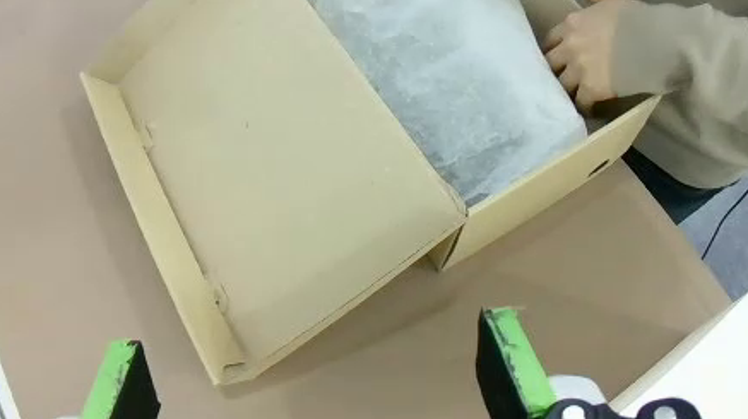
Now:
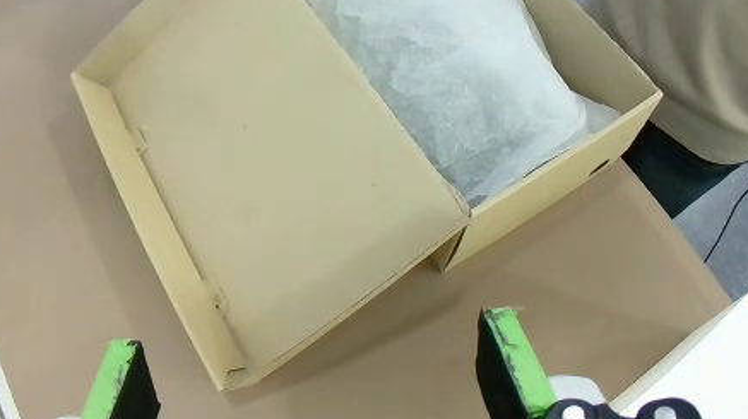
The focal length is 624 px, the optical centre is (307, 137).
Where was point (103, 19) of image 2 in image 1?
[104, 19]
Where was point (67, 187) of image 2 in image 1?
[68, 186]
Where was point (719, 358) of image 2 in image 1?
[718, 357]
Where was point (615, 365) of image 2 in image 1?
[615, 365]
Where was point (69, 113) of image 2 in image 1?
[69, 113]
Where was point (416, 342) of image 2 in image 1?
[416, 342]
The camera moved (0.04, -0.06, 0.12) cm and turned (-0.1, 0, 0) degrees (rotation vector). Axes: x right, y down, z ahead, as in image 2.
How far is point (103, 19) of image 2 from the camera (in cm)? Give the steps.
Same point in image 1: (104, 19)
Lens distortion: too large to triangulate
Depth by eye ≈ 69.4 cm
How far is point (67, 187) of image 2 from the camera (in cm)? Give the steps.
Same point in image 1: (68, 186)
Lens distortion: too large to triangulate
Depth by eye ≈ 58.2 cm
